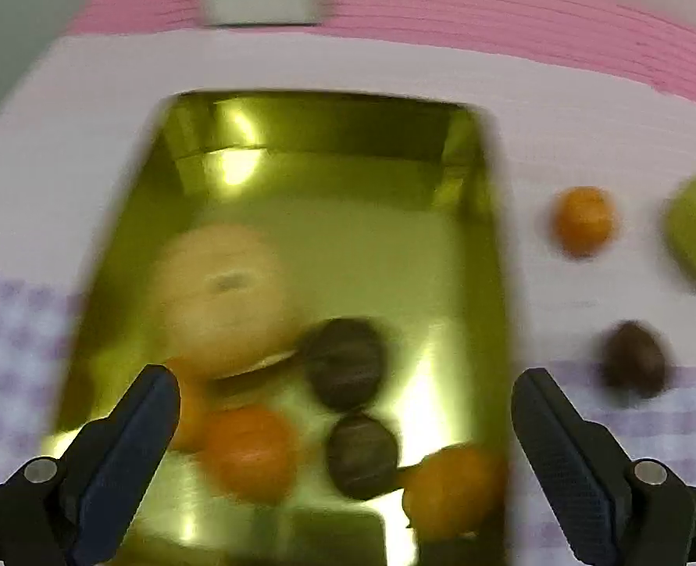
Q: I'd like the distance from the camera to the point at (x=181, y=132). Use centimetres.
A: About 25.0 cm from the camera.
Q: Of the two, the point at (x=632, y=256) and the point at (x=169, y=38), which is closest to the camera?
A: Going with the point at (x=632, y=256).
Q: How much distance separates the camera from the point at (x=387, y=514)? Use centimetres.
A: Roughly 18.8 cm.
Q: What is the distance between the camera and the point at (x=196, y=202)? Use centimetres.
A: Maybe 26.0 cm.
